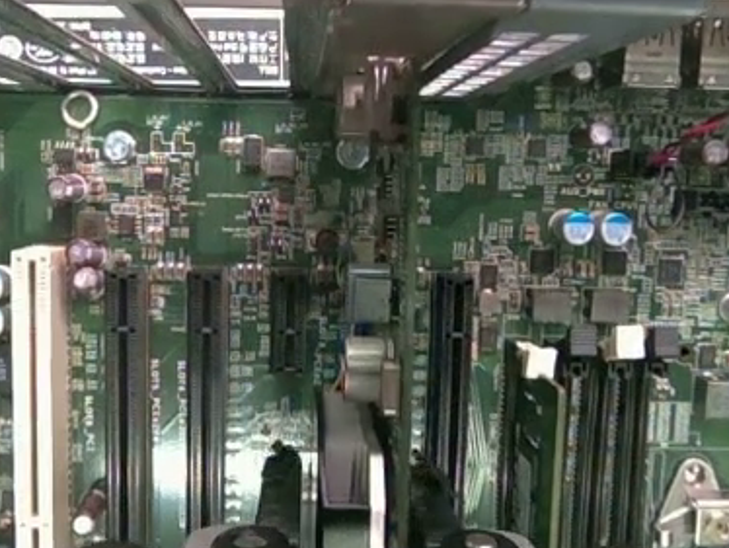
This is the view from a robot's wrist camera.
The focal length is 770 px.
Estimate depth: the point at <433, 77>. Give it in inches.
About 5.6 in
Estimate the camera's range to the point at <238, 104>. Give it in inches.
About 7.4 in
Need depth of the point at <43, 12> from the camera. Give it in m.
About 0.098 m
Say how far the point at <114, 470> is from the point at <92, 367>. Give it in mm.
About 27 mm
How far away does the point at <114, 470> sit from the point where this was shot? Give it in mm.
About 195 mm
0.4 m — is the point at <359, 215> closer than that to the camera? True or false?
True
